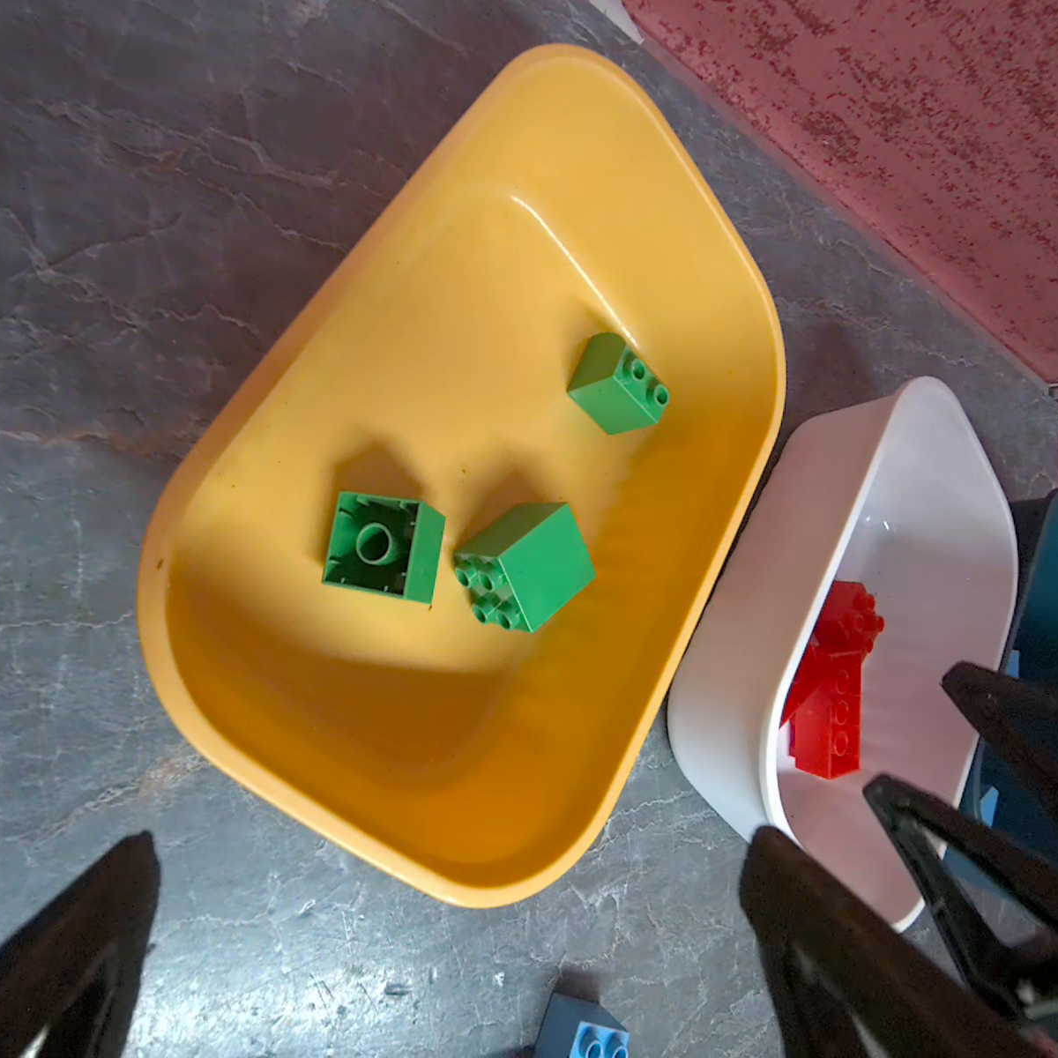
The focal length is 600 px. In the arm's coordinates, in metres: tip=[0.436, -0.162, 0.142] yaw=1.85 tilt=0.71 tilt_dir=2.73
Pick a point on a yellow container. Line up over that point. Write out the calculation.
Yellow container: at (527, 183)
Spot straight below the gripper: (273, 711)
Offset right in the picture ~ 0.098 m
Offset up in the picture ~ 0.192 m
Picture right, in the arm's axes = (cos(yaw), sin(yaw)) = (cos(1.85), sin(1.85)) = (-0.276, 0.961)
Picture up, in the arm's axes = (-sin(yaw), cos(yaw)) = (-0.961, -0.276)
Move = offset right * picture right + offset up * picture up = 0.098 * (-0.276, 0.961) + 0.192 * (-0.961, -0.276) = (-0.212, 0.041) m
Target = tip + move = (0.436, -0.162) + (-0.212, 0.041) = (0.224, -0.121) m
Distance to move = sqrt((-0.212)**2 + 0.041**2) = 0.216 m
Lined up already (within 0.02 m)? 0.216 >= 0.02, so no
